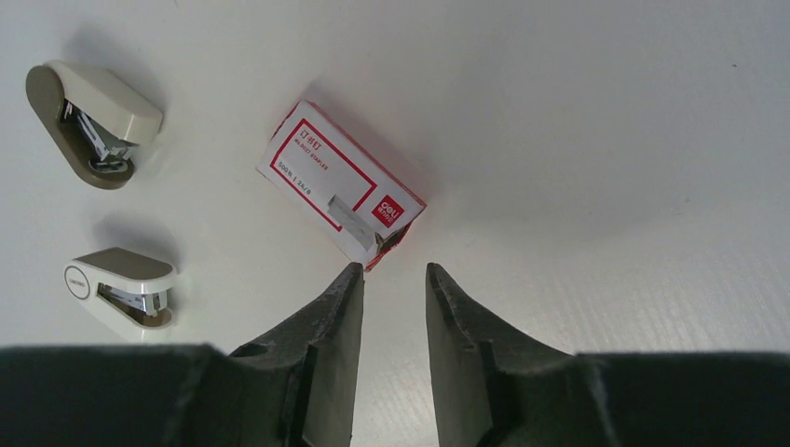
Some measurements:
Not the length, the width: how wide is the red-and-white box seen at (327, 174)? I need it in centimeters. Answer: About 3.7 centimeters, judging by the image.
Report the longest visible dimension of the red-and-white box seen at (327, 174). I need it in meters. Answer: 0.070 meters end to end.
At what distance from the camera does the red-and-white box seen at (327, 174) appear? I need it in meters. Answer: The depth is 0.167 meters.
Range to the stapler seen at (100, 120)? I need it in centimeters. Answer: 19.6 centimeters or so.
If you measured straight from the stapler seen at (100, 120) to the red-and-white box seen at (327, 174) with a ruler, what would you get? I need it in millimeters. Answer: Close to 125 millimeters.
